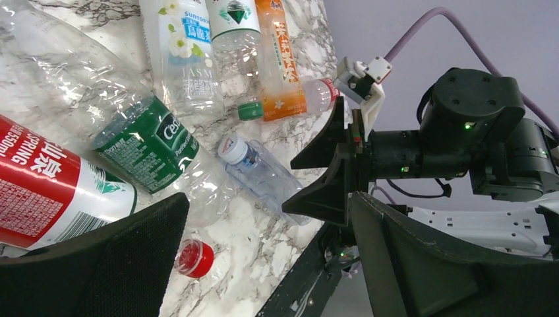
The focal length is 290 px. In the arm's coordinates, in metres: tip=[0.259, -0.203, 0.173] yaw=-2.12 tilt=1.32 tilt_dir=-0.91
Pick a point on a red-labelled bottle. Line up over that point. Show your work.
Red-labelled bottle: pixel (39, 191)
Where the gripper would land: (112, 213)
Offset right in the image ≈ -0.068 m
Offset up in the image ≈ 0.004 m
Image right, in the arm's axes = (cos(yaw), sin(yaw)) = (cos(-2.12), sin(-2.12)) = (-0.522, -0.853)
Image up, in the arm's axes = (-sin(yaw), cos(yaw)) = (0.853, -0.522)
Move = offset right × image right + offset up × image up = -0.068 × (-0.522, -0.853) + 0.004 × (0.853, -0.522) = (0.039, 0.056) m
Target = tip + move = (0.259, -0.203) + (0.039, 0.056) = (0.298, -0.147) m
Distance to move = √(0.039² + 0.056²) = 0.068 m
Lined up already (within 0.02 m)? 0.068 ≥ 0.02, so no
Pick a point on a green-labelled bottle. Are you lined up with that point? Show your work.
Green-labelled bottle: pixel (148, 145)
Where the gripper would land: (112, 213)
Offset right in the image ≈ -0.008 m (as if seen from straight overhead; perspective puts the point's pixel right of the landing spot)
Offset up in the image ≈ 0.047 m
Image right, in the arm's axes = (cos(yaw), sin(yaw)) = (cos(-2.12), sin(-2.12)) = (-0.522, -0.853)
Image up, in the arm's axes = (-sin(yaw), cos(yaw)) = (0.853, -0.522)
Move = offset right × image right + offset up × image up = -0.008 × (-0.522, -0.853) + 0.047 × (0.853, -0.522) = (0.044, -0.018) m
Target = tip + move = (0.259, -0.203) + (0.044, -0.018) = (0.303, -0.221) m
Distance to move = √(0.044² + (-0.018)²) = 0.048 m
Lined up (within 0.02 m)? 0.048 ≥ 0.02, so no
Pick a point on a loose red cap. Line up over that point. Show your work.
Loose red cap: pixel (196, 257)
Where the gripper would land: (112, 213)
Offset right in the image ≈ 0.057 m
Offset up in the image ≈ -0.038 m
Image right, in the arm's axes = (cos(yaw), sin(yaw)) = (cos(-2.12), sin(-2.12)) = (-0.522, -0.853)
Image up, in the arm's axes = (-sin(yaw), cos(yaw)) = (0.853, -0.522)
Move = offset right × image right + offset up × image up = 0.057 × (-0.522, -0.853) + (-0.038) × (0.853, -0.522) = (-0.062, -0.029) m
Target = tip + move = (0.259, -0.203) + (-0.062, -0.029) = (0.197, -0.232) m
Distance to move = √((-0.062)² + (-0.029)²) = 0.068 m
Lined up already (within 0.02 m)? 0.068 ≥ 0.02, so no
